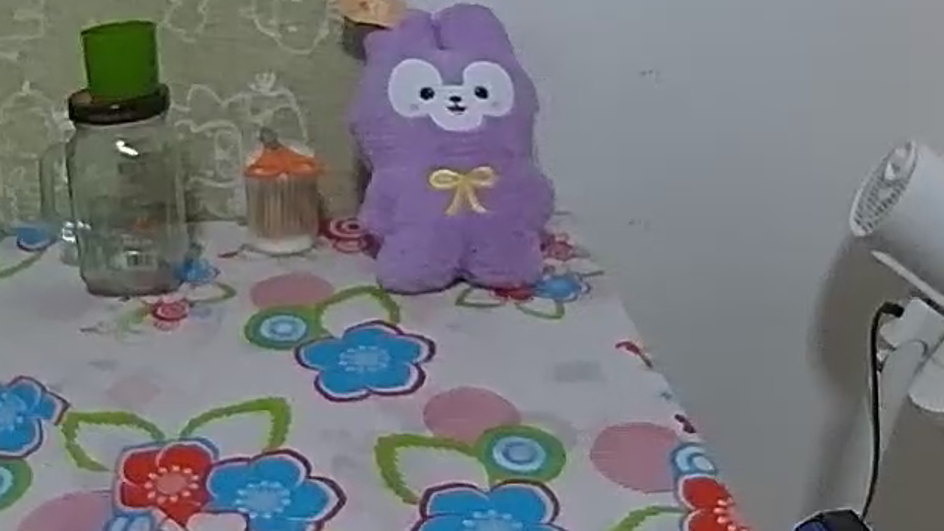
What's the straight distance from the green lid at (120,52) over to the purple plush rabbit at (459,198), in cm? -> Roughly 24.9 cm in a straight line.
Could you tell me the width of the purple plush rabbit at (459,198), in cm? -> About 11.8 cm across.
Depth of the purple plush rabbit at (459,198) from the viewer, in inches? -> The purple plush rabbit at (459,198) sits about 25.3 in away.
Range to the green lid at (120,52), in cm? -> The depth is 59.9 cm.
